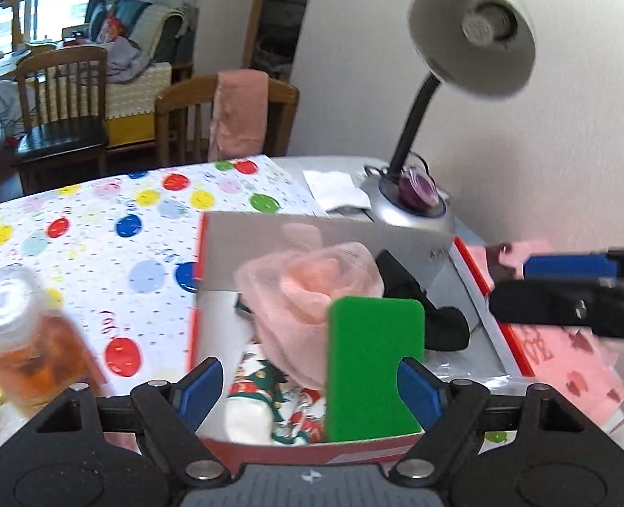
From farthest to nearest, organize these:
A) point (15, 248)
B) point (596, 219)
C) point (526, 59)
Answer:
point (596, 219), point (15, 248), point (526, 59)

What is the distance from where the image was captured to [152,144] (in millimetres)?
1748

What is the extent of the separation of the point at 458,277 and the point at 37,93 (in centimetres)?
179.8

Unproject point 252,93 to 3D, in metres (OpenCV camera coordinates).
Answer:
(-0.170, -0.463, 0.958)

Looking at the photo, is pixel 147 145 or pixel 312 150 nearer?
pixel 312 150

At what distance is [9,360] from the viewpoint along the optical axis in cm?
12.0

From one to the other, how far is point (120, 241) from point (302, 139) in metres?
0.79

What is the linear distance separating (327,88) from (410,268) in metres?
0.72

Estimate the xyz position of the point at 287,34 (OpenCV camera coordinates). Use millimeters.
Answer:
(-240, -2148, 3046)

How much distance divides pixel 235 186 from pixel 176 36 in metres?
1.58

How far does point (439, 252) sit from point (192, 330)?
289 millimetres

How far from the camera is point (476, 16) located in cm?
28.7

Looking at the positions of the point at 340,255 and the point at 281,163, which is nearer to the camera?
the point at 340,255

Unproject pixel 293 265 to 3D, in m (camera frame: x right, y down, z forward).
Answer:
(-0.015, 0.010, 0.301)

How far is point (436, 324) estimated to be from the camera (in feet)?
0.99

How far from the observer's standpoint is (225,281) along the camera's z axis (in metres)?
0.38

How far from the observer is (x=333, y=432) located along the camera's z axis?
0.23m

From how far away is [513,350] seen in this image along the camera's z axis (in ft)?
0.91

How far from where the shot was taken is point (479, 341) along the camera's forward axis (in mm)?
324

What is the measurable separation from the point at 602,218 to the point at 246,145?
93.4cm

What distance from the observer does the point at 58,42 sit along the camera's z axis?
9.004 ft

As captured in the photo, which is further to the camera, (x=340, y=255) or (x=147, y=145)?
(x=147, y=145)

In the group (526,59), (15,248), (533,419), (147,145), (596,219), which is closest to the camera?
(533,419)
